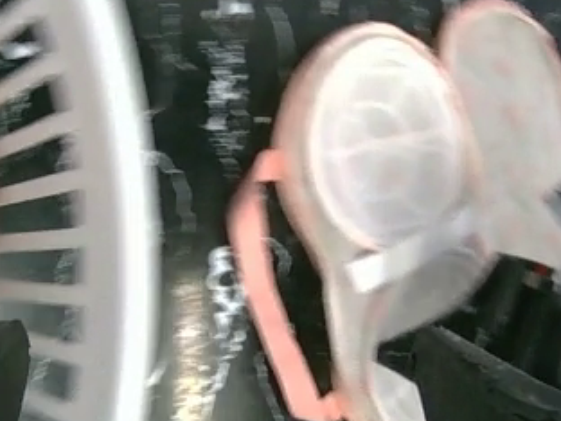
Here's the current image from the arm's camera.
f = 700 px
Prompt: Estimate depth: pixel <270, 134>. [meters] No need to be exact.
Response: 0.47 m

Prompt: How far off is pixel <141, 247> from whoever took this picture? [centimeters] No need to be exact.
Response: 24 cm

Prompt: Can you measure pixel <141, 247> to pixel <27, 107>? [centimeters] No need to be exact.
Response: 11 cm

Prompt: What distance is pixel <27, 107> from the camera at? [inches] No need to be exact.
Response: 12 in

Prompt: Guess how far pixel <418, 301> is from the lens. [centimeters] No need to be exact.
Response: 52 cm

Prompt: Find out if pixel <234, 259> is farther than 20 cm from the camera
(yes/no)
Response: yes

